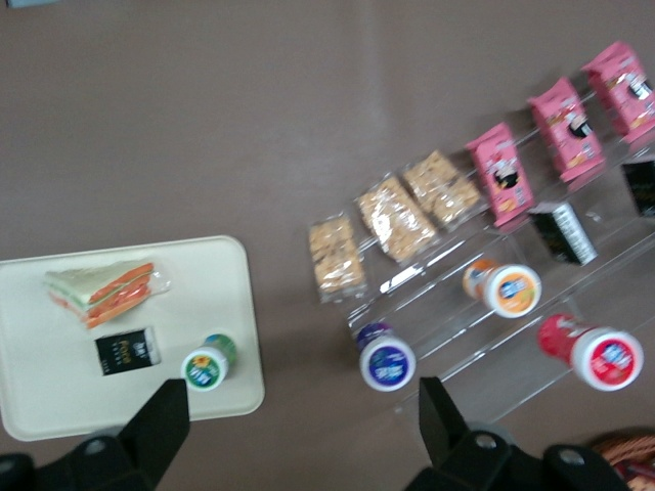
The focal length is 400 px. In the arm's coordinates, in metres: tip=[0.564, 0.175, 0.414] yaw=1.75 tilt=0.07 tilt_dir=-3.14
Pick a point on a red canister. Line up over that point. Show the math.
Red canister: pixel (594, 353)
Going straight down, the gripper lands at: (323, 268)
Offset right in the picture ≈ 0.250 m
Offset up in the picture ≈ -0.064 m
Picture right, in the arm's axes = (cos(yaw), sin(yaw)) = (cos(1.75), sin(1.75)) = (-0.178, 0.984)
Picture up, in the arm's axes = (-sin(yaw), cos(yaw)) = (-0.984, -0.178)
Move = offset right × picture right + offset up × picture up = 0.250 × (-0.178, 0.984) + (-0.064) × (-0.984, -0.178) = (0.018, 0.257) m
New position = tip + move = (0.564, 0.175) + (0.018, 0.257) = (0.582, 0.432) m
Length of the move = √(0.018² + 0.257²) = 0.258 m
Lined up before the move (within 0.02 m)? 0.258 ≥ 0.02, so no
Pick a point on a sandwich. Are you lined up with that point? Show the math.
Sandwich: pixel (101, 288)
Going straight down, the gripper lands at: (323, 268)
Offset right in the picture ≈ -0.276 m
Offset up in the picture ≈ -0.014 m
Picture right, in the arm's axes = (cos(yaw), sin(yaw)) = (cos(1.75), sin(1.75)) = (-0.178, 0.984)
Picture up, in the arm's axes = (-sin(yaw), cos(yaw)) = (-0.984, -0.178)
Move = offset right × picture right + offset up × picture up = -0.276 × (-0.178, 0.984) + (-0.014) × (-0.984, -0.178) = (0.063, -0.269) m
New position = tip + move = (0.564, 0.175) + (0.063, -0.269) = (0.627, -0.094) m
Length of the move = √(0.063² + (-0.269)²) = 0.276 m
Lined up (within 0.02 m)? 0.276 ≥ 0.02, so no
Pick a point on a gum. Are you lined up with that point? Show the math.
Gum: pixel (207, 366)
Going straight down, the gripper lands at: (323, 268)
Offset right in the picture ≈ -0.146 m
Offset up in the picture ≈ -0.114 m
Picture right, in the arm's axes = (cos(yaw), sin(yaw)) = (cos(1.75), sin(1.75)) = (-0.178, 0.984)
Picture up, in the arm's axes = (-sin(yaw), cos(yaw)) = (-0.984, -0.178)
Move = offset right × picture right + offset up × picture up = -0.146 × (-0.178, 0.984) + (-0.114) × (-0.984, -0.178) = (0.138, -0.123) m
New position = tip + move = (0.564, 0.175) + (0.138, -0.123) = (0.702, 0.052) m
Length of the move = √(0.138² + (-0.123)²) = 0.185 m
Lined up (within 0.02 m)? 0.185 ≥ 0.02, so no
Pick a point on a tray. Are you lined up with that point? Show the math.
Tray: pixel (242, 308)
Going straight down, the gripper lands at: (323, 268)
Offset right in the picture ≈ -0.121 m
Offset up in the picture ≈ -0.060 m
Picture right, in the arm's axes = (cos(yaw), sin(yaw)) = (cos(1.75), sin(1.75)) = (-0.178, 0.984)
Picture up, in the arm's axes = (-sin(yaw), cos(yaw)) = (-0.984, -0.178)
Move = offset right × picture right + offset up × picture up = -0.121 × (-0.178, 0.984) + (-0.060) × (-0.984, -0.178) = (0.081, -0.108) m
New position = tip + move = (0.564, 0.175) + (0.081, -0.108) = (0.645, 0.067) m
Length of the move = √(0.081² + (-0.108)²) = 0.135 m
Lined up (within 0.02 m)? 0.135 ≥ 0.02, so no
